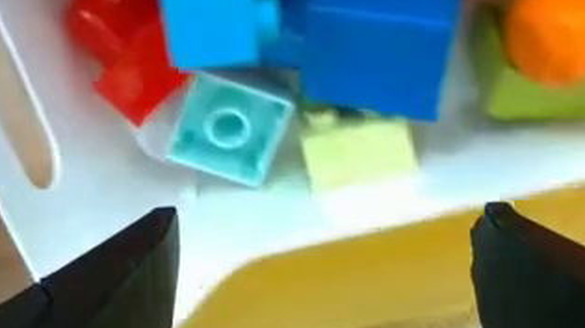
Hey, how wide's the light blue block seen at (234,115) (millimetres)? around 32 millimeters
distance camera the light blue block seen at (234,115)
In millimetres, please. around 186 millimeters
